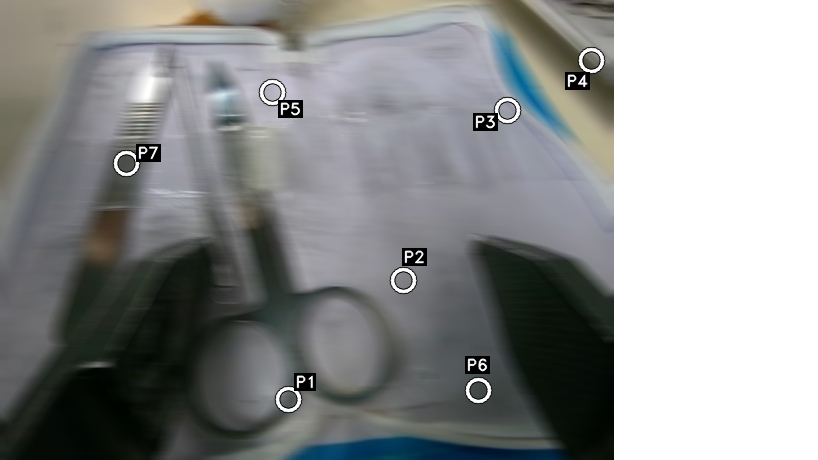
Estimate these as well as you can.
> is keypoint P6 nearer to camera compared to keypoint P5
Yes.
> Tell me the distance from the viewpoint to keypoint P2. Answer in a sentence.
The z-distance from the camera to keypoint P2 is 10.0 centimetres.
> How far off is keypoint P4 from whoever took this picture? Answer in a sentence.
Keypoint P4 is at a depth of 14.6 centimetres.
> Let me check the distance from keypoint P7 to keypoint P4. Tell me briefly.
Straight-line distance, keypoint P7 to keypoint P4: 17.5 centimetres.
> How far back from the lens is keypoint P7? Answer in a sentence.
As far as I can tell, keypoint P7 is 11.6 centimetres from the camera.
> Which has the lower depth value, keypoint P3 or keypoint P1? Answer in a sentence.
In the comparison between keypoint P3 and keypoint P1, the closer to the camera is keypoint P1.
